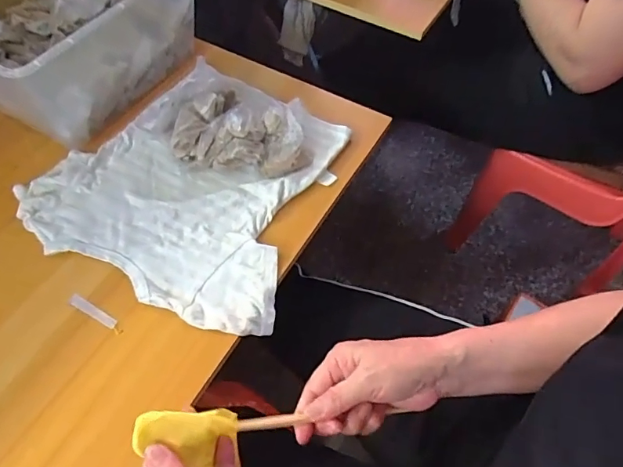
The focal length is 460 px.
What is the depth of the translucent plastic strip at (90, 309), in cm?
46.7
